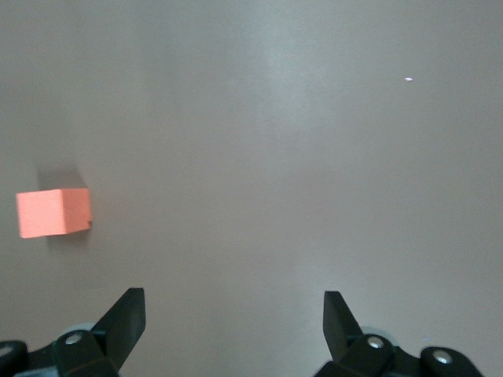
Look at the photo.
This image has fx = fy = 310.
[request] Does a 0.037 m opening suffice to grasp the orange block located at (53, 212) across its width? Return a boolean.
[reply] false
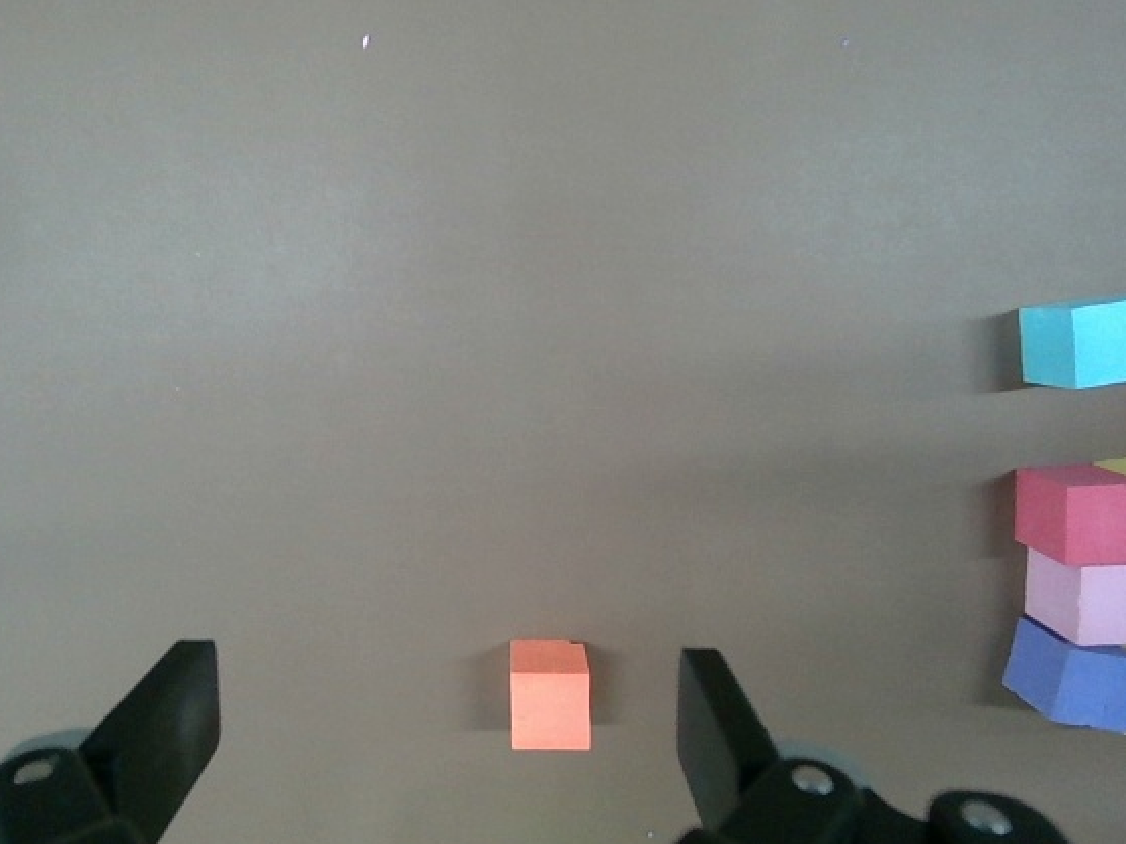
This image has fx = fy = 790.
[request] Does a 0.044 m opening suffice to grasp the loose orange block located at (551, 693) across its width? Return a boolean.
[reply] false
